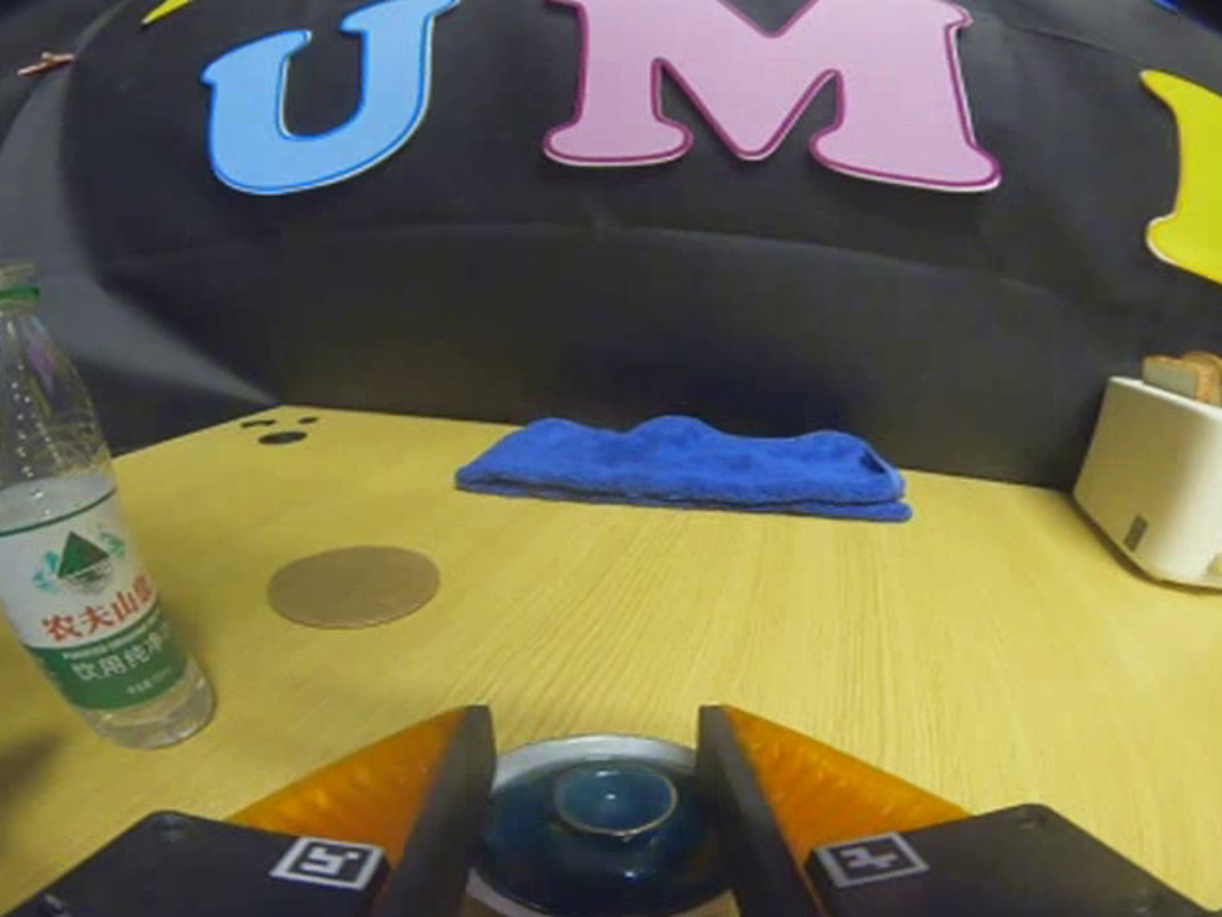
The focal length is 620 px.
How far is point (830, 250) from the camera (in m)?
0.455
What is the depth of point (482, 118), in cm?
45.8
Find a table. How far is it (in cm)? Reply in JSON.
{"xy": [996, 654], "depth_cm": 26.7}
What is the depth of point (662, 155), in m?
0.444
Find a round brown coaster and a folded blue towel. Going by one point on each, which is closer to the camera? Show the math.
Round brown coaster: pixel (352, 585), depth ~ 33.4 cm
Folded blue towel: pixel (687, 467), depth ~ 49.8 cm
Depths: 33.4 < 49.8
Closer: round brown coaster
